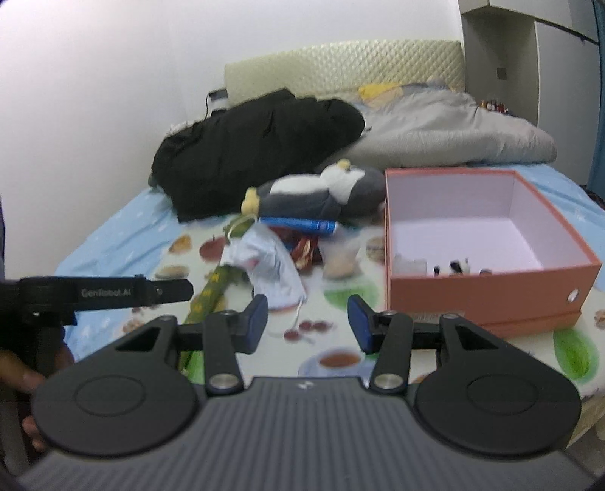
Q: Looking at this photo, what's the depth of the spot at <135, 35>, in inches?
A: ~52.8 inches.
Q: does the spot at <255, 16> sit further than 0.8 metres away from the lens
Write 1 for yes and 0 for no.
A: 1
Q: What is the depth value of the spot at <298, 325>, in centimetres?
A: ~40.2 centimetres.
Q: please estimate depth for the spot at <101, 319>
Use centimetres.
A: ~43.9 centimetres.
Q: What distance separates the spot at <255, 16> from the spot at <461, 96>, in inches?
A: ~63.3 inches.
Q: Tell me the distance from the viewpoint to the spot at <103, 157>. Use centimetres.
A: ~127.1 centimetres.
